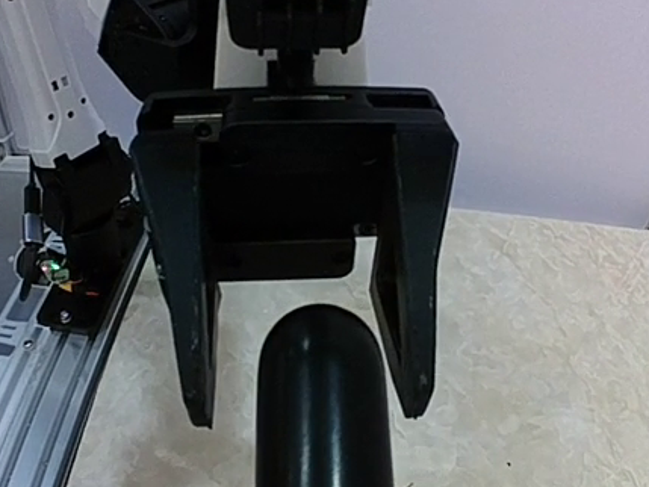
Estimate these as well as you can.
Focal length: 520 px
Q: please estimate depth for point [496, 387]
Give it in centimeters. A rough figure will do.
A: That's 45 cm.
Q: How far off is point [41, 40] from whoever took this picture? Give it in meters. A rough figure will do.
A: It's 0.36 m away.
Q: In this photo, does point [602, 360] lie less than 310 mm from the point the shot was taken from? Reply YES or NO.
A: NO
